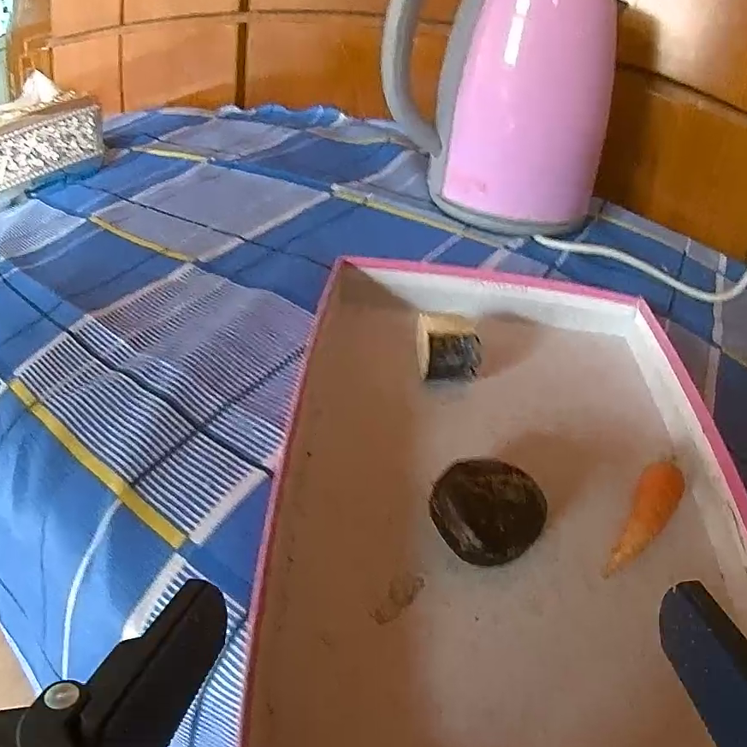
Q1. Would a person carrying the dark round fruit near (486,506) over to the small orange carrot near (657,495) have to move it toward the right or the left side of the photo? Format: JSON
A1. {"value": "right"}

Q2. What horizontal direction, left or right, takes the dark round fruit near (486,506) to the blue checked cloth near (96,352) in this picture? Format: JSON
A2. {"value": "left"}

Q3. Is the dark round fruit near (486,506) too wide to fit between the fingers when they open to 8 centimetres? Format: JSON
A3. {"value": false}

